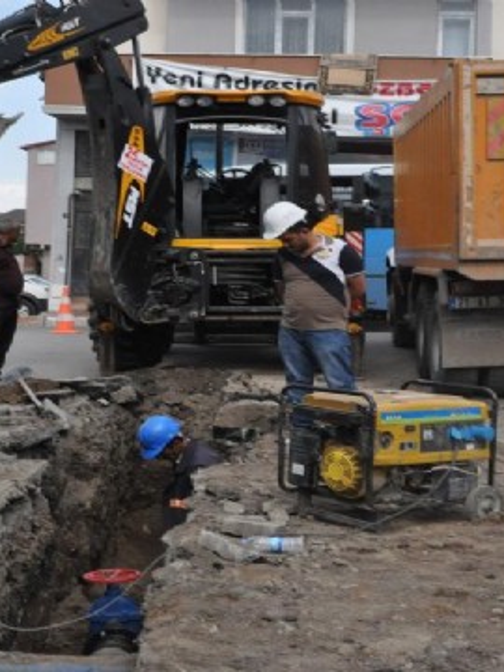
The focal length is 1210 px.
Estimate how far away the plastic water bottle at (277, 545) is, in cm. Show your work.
Endpoints: (243, 542), (304, 542)
Actual span ≈ 27.5 cm
Apparent span = 304 − 243 = 61 px
Depth = focal length × actual span ÷ apparent span = 1210 × 27.5 ÷ 61 = 545.5 cm
